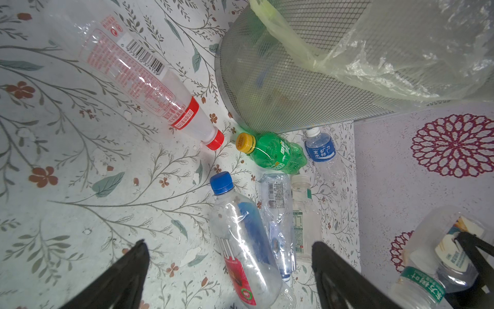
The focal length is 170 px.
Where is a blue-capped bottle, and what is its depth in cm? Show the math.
Location: (240, 235)
Endpoints: (220, 253), (267, 234)
Size in the image = √((267 - 220)² + (253 - 234)²) = 51 px
Real size ≈ 6.7 cm
Distance from the camera = focal length · real size / size in the image = 170 · 6.7 / 51 = 22.3 cm
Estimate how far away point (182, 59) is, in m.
0.26
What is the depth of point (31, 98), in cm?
15.9
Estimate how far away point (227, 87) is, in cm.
28.4
